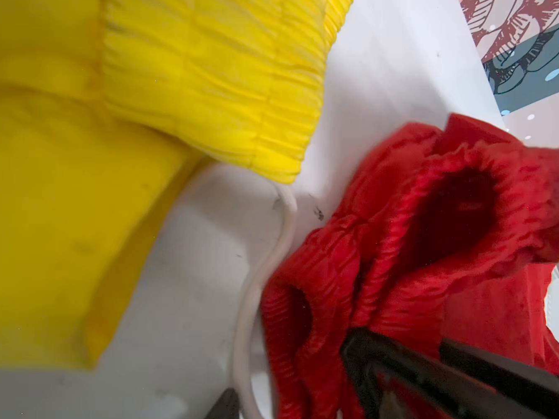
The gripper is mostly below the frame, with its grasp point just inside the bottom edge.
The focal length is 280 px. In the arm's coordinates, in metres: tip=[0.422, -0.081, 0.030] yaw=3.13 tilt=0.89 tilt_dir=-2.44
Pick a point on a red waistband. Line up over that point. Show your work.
Red waistband: pixel (298, 387)
Where the gripper would land: (278, 389)
Offset right in the image ~ 0.007 m
Offset up in the image ~ 0.000 m
Image right, in the arm's axes = (cos(yaw), sin(yaw)) = (cos(3.13), sin(3.13)) = (-1.000, 0.012)
Image up, in the arm's axes = (-sin(yaw), cos(yaw)) = (-0.012, -1.000)
Move = offset right * image right + offset up * image up = 0.007 * (-1.000, 0.012) + 0.000 * (-0.012, -1.000) = (-0.007, 0.000) m
Goal = tip + move = (0.422, -0.081) + (-0.007, 0.000) = (0.415, -0.081) m
Length of the move = sqrt((-0.007)**2 + 0.000**2) = 0.007 m
Already lined up (within 0.02 m)? 0.007 < 0.02, so yes
